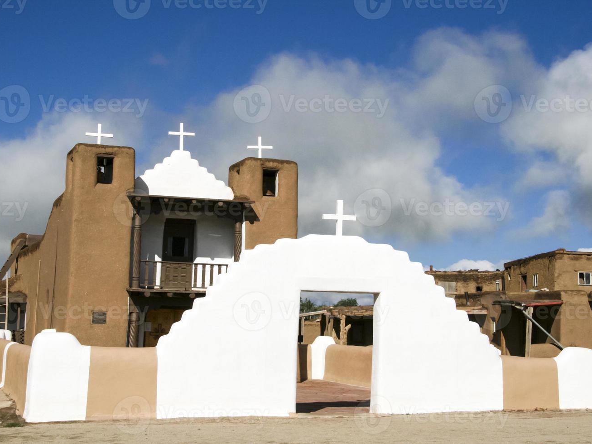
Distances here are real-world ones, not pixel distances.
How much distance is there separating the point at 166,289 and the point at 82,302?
228 centimetres

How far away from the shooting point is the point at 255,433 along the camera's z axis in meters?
9.82

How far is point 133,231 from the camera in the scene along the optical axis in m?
19.3

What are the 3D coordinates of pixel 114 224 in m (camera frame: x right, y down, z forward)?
(-5.07, 0.08, 19.29)

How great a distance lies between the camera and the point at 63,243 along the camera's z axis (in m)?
20.0

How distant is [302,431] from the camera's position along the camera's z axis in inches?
400

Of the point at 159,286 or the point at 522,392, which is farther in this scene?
the point at 159,286

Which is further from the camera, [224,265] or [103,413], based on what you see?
[224,265]

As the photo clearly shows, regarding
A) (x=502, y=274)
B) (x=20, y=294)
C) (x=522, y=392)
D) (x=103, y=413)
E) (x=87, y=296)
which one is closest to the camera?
(x=103, y=413)

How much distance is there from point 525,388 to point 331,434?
4708 mm

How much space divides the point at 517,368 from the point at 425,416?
2.15 meters

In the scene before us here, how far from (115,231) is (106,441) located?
35.9ft

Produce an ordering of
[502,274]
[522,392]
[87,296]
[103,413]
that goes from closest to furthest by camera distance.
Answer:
1. [103,413]
2. [522,392]
3. [87,296]
4. [502,274]

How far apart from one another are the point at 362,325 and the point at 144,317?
59.6 feet

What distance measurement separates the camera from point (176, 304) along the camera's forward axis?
19.7m

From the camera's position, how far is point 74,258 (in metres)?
18.8

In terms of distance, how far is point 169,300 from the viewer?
64.4 feet

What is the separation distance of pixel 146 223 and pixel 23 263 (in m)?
10.6

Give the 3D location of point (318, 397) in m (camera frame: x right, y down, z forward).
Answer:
(0.50, 3.85, 15.28)

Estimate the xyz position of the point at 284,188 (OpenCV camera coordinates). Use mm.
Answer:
(-340, -1009, 20747)

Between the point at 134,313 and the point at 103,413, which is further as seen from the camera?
the point at 134,313

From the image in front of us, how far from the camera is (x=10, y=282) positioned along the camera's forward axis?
28262 millimetres

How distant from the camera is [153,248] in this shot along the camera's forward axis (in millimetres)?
20132
